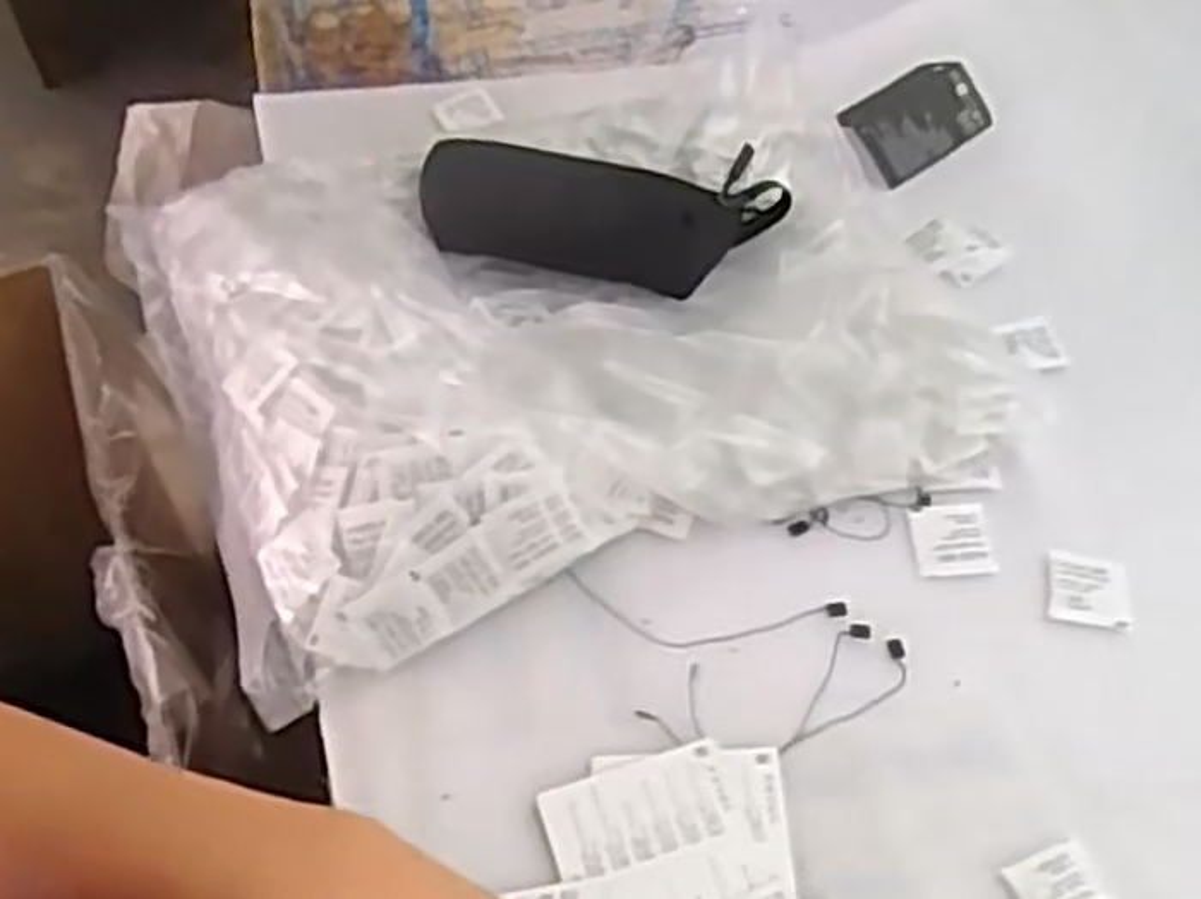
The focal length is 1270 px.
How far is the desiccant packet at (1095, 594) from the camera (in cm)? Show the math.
Endpoints: (1047, 589), (1128, 589)
Physical size ~ 4.2 cm
Apparent size = 1128 - 1047 = 81 px
Depth = focal length * physical size / apparent size = 1270 * 4.2 / 81 = 65.9 cm
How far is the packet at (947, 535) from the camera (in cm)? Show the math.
Endpoints: (911, 541), (992, 541)
Physical size ~ 4.3 cm
Apparent size = 992 - 911 = 81 px
Depth = focal length * physical size / apparent size = 1270 * 4.3 / 81 = 67.4 cm
